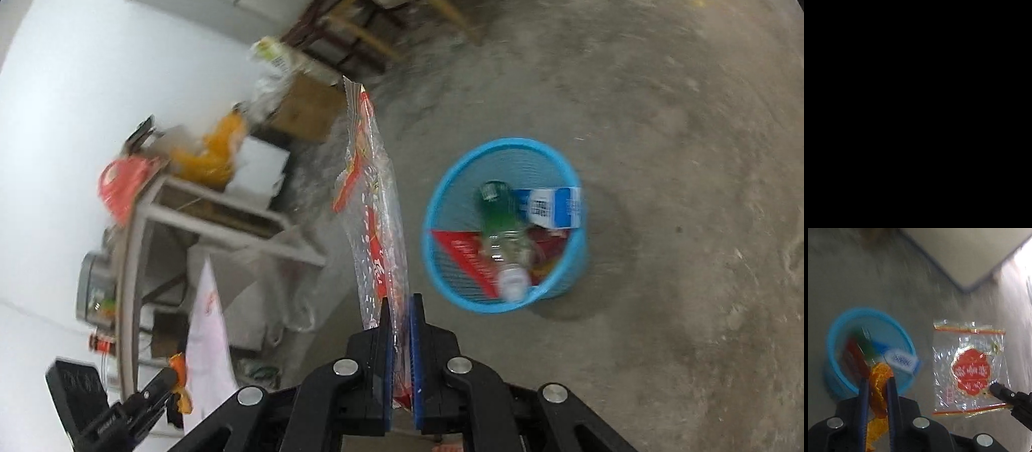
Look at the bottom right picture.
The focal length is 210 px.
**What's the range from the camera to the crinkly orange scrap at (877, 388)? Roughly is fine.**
0.12 meters

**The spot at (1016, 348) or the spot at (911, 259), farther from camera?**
The spot at (1016, 348)

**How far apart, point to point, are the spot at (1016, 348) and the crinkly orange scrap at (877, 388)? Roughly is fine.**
1.68 meters

